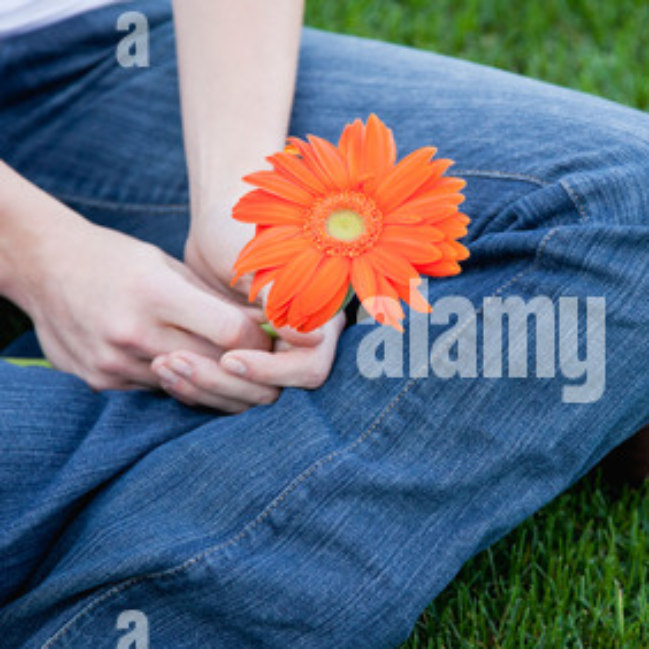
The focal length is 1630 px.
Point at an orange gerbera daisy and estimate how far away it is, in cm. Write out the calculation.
Location: (348, 226)
Opposite edges: (235, 263), (461, 194)
Apparent size = sqrt((461 - 235)**2 + (263 - 194)**2) = 236 px
Actual size ~ 10.2 cm
Distance from the camera = focal length * actual size / apparent size = 1630 * 10.2 / 236 = 70.4 cm
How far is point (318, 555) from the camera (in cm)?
80.2
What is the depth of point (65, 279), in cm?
84.1
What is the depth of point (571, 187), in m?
0.838
